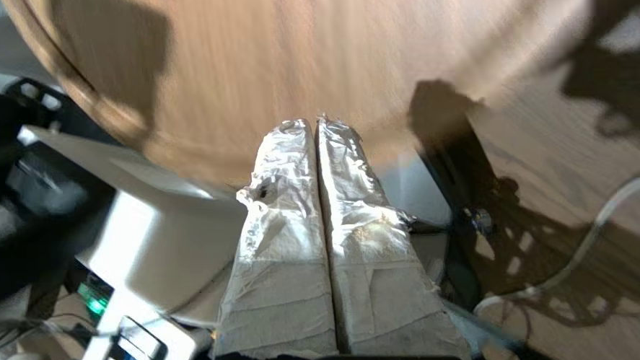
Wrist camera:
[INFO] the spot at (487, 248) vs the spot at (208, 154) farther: spot at (487, 248)
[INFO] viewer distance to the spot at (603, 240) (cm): 76
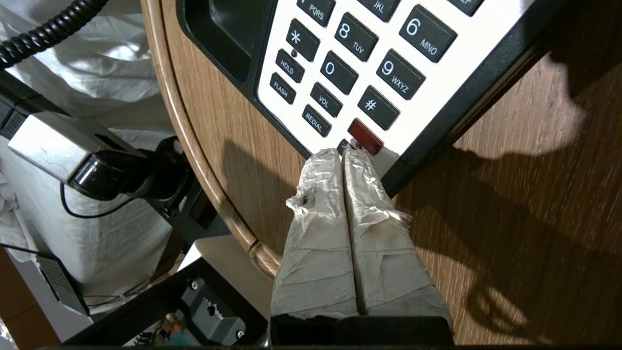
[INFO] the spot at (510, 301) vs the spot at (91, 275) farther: spot at (91, 275)
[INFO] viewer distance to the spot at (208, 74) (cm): 24
